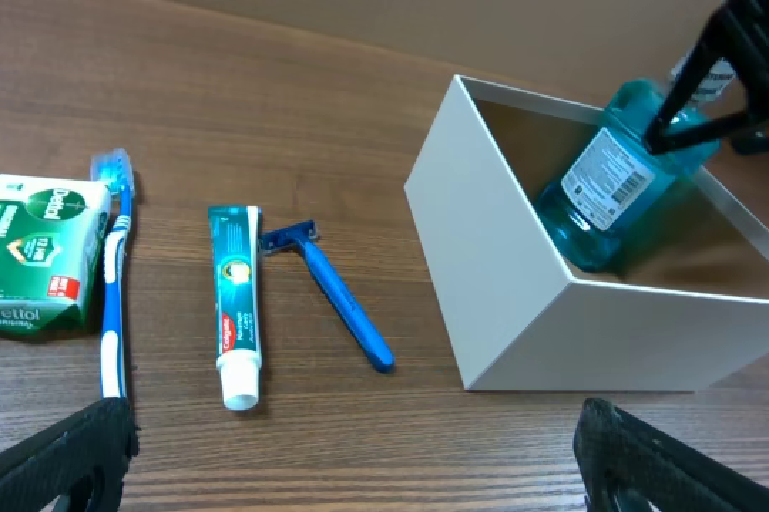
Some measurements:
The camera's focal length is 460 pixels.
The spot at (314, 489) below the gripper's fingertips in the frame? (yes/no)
yes

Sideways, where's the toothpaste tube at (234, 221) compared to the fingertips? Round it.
left by 3 inches

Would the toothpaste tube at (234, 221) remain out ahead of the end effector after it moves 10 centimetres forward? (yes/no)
yes

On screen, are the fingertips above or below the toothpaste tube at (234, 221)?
below

